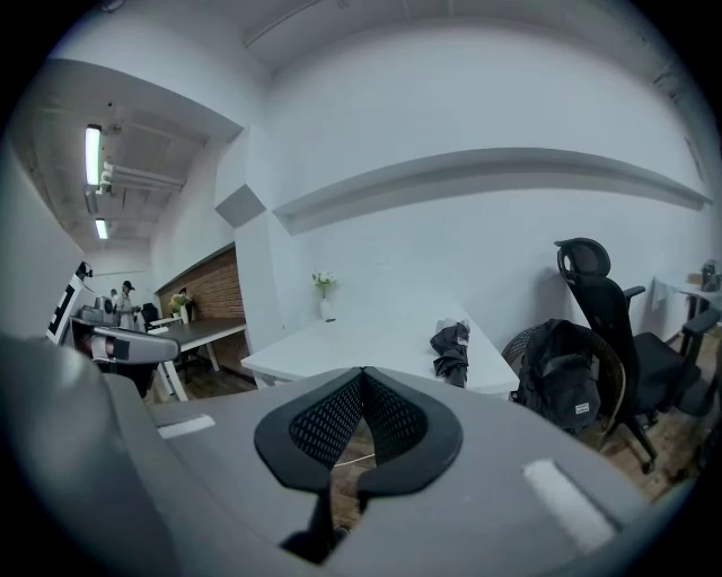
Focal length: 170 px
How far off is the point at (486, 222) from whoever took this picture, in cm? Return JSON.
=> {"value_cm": 69.1}
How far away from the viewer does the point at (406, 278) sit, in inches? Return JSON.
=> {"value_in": 33.8}
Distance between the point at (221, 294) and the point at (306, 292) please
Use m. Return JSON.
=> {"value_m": 1.268}
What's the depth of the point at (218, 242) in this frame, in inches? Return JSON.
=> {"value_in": 49.7}
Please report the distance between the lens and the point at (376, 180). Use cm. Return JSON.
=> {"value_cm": 80.4}
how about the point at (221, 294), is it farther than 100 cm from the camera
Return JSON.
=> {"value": true}
